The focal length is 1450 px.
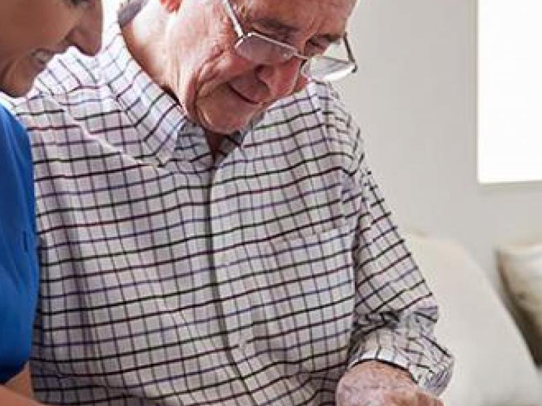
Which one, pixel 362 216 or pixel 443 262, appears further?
pixel 443 262

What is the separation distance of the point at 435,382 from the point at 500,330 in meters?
1.29

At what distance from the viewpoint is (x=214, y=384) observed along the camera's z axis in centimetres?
185

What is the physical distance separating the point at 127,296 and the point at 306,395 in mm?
311

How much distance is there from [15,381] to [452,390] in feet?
5.34

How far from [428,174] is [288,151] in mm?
1579

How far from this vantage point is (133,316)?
1796 millimetres

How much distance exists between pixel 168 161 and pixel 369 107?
145 centimetres

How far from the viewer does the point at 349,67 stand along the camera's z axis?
6.44 feet

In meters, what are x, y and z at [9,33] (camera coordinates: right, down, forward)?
(-0.24, -0.16, 1.34)

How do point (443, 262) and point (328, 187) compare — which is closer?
point (328, 187)

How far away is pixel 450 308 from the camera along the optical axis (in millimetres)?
3227

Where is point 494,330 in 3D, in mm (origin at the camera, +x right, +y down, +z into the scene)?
(496, 283, 3270)

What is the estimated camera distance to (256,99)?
1862mm

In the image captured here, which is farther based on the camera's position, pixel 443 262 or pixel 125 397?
pixel 443 262

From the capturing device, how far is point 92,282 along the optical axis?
5.85 feet

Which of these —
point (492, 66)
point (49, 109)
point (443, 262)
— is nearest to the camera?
point (49, 109)

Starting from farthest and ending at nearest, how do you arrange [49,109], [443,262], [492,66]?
[492,66] → [443,262] → [49,109]

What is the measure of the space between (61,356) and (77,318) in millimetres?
53

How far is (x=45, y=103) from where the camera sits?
1846 millimetres

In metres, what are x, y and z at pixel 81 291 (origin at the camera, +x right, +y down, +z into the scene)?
(-0.24, 0.11, 1.79)

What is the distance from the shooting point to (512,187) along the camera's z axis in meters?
3.99

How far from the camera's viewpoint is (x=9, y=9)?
1.33 m
